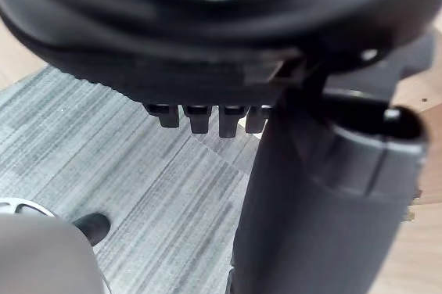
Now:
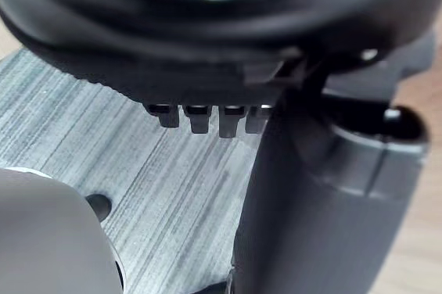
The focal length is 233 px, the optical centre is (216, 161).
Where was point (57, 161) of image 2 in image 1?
[64, 178]
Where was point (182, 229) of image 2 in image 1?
[179, 260]
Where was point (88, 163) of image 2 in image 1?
[94, 182]
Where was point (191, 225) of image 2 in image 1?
[188, 257]
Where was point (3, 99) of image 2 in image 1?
[21, 114]
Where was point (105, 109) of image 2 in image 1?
[118, 132]
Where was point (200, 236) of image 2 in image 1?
[197, 269]
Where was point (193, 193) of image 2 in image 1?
[194, 223]
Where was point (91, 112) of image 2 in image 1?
[104, 133]
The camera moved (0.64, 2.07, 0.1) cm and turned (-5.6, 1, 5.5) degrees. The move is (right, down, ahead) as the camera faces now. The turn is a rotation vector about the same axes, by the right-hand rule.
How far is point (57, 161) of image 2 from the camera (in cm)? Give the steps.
Same point in image 1: (64, 178)
Lens distortion: small
With the camera's turn undone = (64, 178) rotated by (5.6, -1, -5.5) degrees = (60, 170)
Shift in y = 170 − 161 = 9 px, too small to triangulate
Depth ≈ 52.3 cm
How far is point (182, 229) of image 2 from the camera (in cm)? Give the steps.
Same point in image 1: (179, 260)
Lens distortion: small
With the camera's turn undone = (179, 260) rotated by (5.6, -1, -5.5) degrees = (185, 237)
Shift in y = 237 − 229 = 8 px, too small to triangulate
Depth ≈ 57.3 cm
